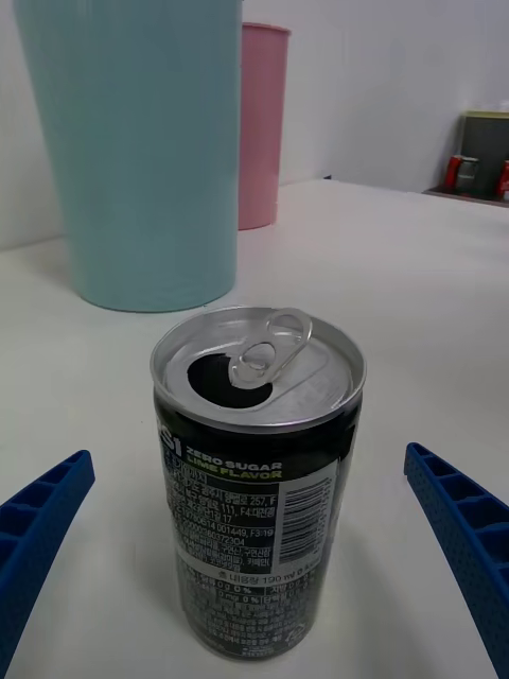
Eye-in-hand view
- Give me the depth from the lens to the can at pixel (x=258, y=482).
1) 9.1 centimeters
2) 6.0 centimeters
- 1
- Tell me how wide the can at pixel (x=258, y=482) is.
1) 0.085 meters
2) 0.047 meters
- 2
